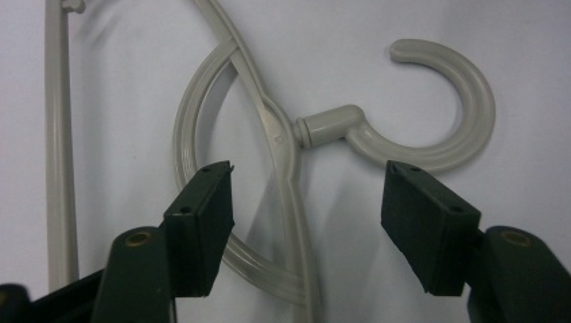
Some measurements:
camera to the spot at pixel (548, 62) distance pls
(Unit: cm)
approximately 12.5 centimetres

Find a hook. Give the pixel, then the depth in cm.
(465, 127), 11.9 centimetres

